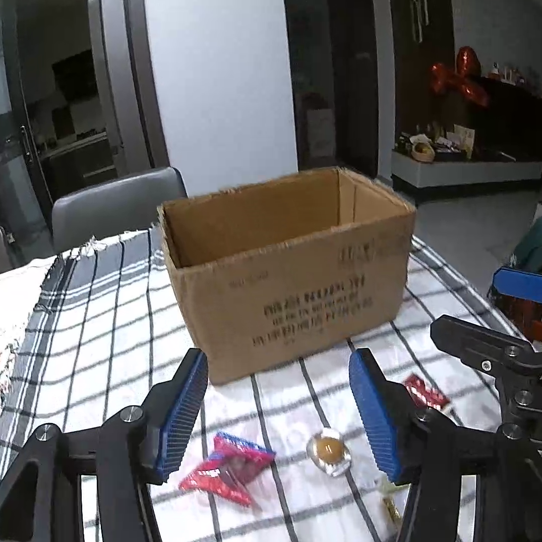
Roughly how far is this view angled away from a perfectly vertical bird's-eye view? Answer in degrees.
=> 55
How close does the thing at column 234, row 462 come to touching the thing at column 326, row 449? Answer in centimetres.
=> 3.1
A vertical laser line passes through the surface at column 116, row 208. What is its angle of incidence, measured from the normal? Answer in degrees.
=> 58
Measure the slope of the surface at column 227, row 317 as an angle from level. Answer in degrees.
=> 88
